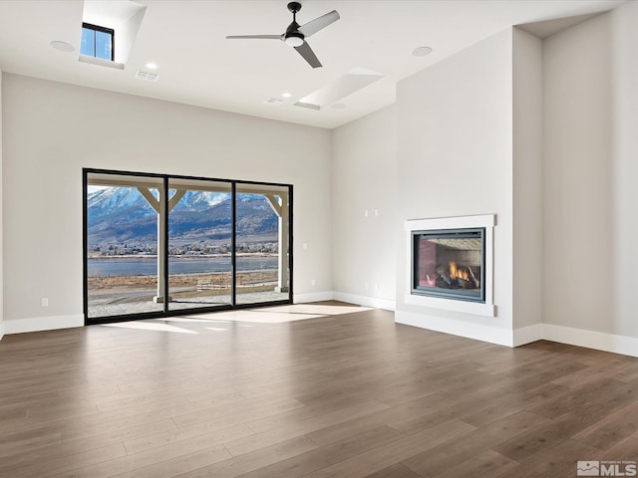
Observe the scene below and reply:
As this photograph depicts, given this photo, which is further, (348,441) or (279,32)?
(279,32)

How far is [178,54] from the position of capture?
491cm

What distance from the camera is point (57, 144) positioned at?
5691 mm

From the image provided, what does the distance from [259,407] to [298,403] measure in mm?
271

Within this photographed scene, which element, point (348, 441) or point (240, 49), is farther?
point (240, 49)

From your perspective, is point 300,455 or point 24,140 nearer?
point 300,455

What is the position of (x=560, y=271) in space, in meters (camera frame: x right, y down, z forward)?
(2.70, 0.36, 4.58)

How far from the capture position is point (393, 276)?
22.4 feet

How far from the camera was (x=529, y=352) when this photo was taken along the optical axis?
417 cm

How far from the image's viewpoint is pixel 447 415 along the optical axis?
8.70 ft

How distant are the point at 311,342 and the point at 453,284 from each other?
189 cm

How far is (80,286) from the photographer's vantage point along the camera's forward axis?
5.84 meters

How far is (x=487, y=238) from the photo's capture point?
459 centimetres

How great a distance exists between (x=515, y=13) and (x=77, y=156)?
19.0 ft

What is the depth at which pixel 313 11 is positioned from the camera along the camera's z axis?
4.09m

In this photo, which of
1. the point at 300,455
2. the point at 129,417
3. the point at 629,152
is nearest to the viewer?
the point at 300,455

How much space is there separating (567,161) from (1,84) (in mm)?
7027

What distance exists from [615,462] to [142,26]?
522 centimetres

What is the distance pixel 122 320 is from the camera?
20.1 feet

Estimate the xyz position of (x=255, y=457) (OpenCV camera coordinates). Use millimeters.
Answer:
(-332, 1146, 2148)

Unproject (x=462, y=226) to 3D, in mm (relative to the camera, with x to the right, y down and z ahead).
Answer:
(1710, -149, 4902)

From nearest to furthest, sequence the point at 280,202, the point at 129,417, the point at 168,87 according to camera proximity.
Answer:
the point at 129,417, the point at 168,87, the point at 280,202

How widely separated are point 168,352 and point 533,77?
507 centimetres
